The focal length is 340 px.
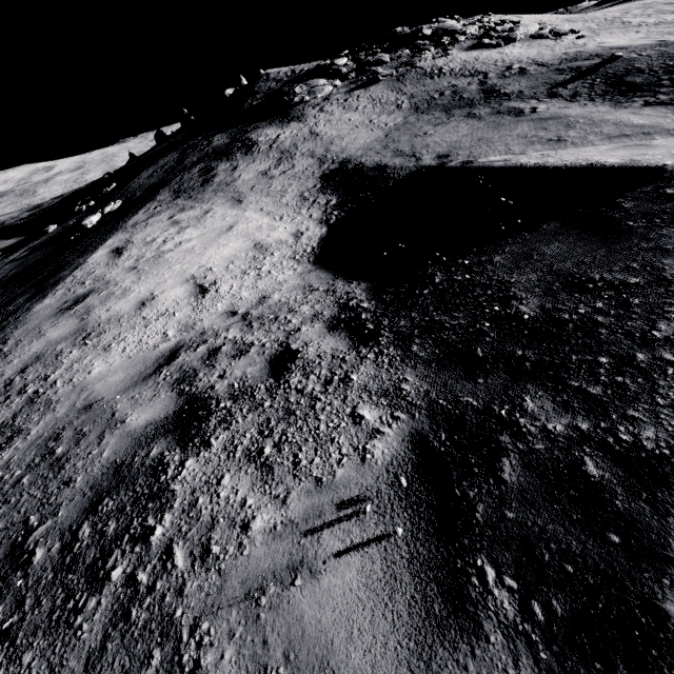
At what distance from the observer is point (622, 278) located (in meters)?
3.07

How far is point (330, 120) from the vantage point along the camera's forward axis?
55.1 feet

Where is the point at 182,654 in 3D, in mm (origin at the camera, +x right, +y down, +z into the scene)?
(-783, 1612, 1711)

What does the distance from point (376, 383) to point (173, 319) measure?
4.30 m

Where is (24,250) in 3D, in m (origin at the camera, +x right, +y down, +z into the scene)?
(-16.49, -4.59, 17.80)

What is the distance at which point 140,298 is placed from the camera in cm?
669

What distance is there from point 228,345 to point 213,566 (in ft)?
10.00

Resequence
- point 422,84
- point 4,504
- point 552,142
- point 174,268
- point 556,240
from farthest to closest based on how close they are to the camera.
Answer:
1. point 422,84
2. point 552,142
3. point 174,268
4. point 556,240
5. point 4,504

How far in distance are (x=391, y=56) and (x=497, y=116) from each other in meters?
14.4

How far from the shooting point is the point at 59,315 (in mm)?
6766

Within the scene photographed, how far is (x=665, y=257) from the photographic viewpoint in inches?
121

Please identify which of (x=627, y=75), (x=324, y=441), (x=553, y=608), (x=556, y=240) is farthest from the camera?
(x=627, y=75)

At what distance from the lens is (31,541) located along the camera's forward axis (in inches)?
105

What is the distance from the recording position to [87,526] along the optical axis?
2.60m

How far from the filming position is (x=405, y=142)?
481 inches

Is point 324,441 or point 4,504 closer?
point 324,441

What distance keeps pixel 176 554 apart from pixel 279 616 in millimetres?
872

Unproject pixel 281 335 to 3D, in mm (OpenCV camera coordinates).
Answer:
(-756, -22, 4609)

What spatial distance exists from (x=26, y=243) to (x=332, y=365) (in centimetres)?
2523

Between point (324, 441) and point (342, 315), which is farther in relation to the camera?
point (342, 315)

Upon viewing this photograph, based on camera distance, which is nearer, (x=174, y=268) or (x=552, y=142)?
(x=174, y=268)

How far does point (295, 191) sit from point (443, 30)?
69.2ft

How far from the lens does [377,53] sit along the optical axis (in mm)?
23016
